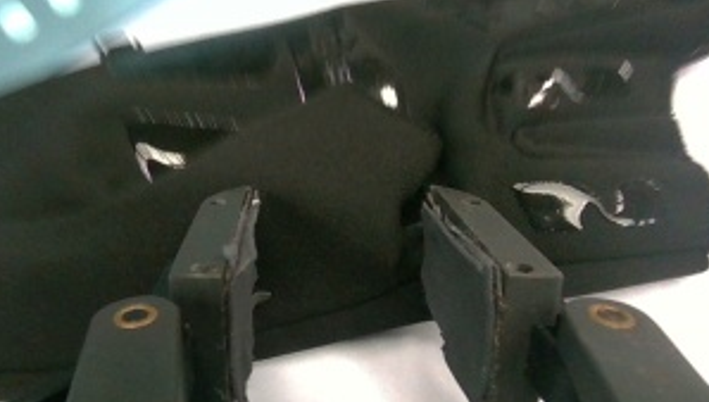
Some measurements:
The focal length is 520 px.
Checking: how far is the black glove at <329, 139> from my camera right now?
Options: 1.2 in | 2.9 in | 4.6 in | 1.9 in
4.6 in
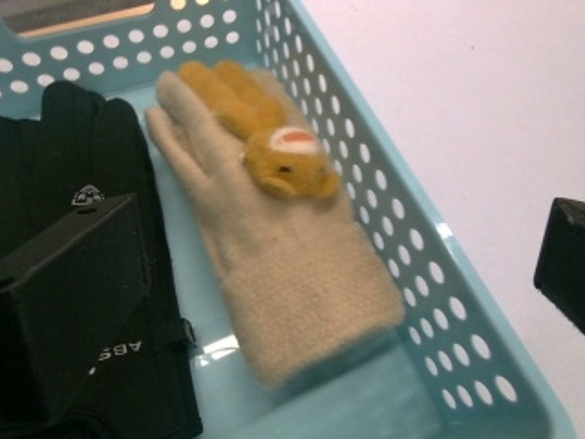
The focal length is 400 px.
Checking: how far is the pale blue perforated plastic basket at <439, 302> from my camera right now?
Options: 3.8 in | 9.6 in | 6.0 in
6.0 in
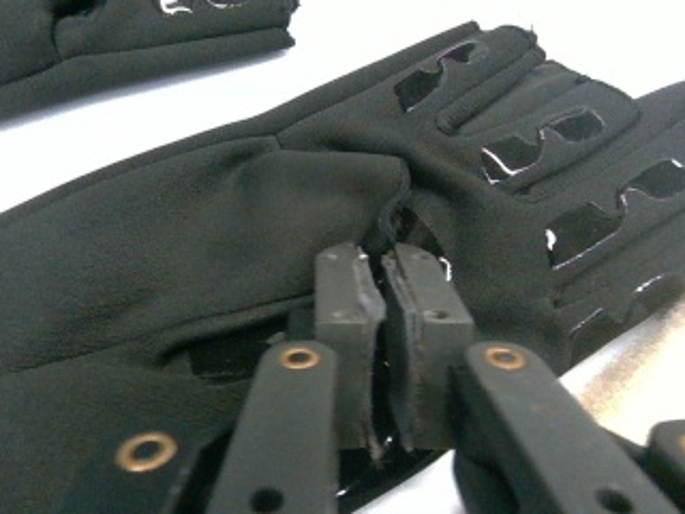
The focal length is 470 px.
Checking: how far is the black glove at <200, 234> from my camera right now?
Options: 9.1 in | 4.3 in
4.3 in
